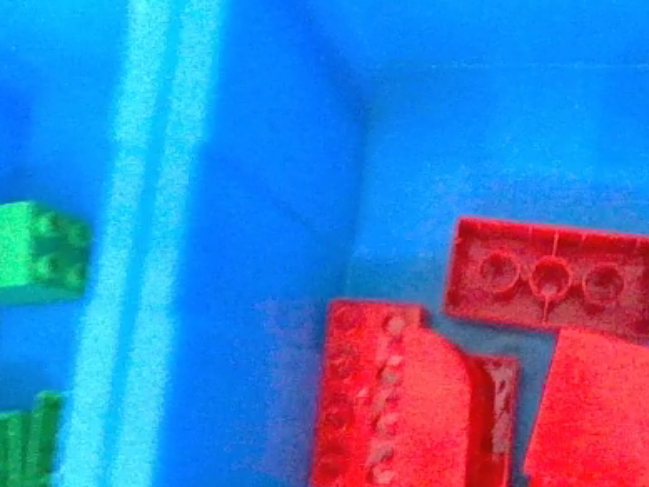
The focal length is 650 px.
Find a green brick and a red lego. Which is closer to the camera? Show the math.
Green brick: pixel (14, 251), depth ~ 23.8 cm
Red lego: pixel (518, 274), depth ~ 20.6 cm
Comparison: 20.6 < 23.8
Closer to the camera: red lego
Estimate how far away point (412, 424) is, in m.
0.17
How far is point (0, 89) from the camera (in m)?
0.27
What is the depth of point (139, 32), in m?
0.14
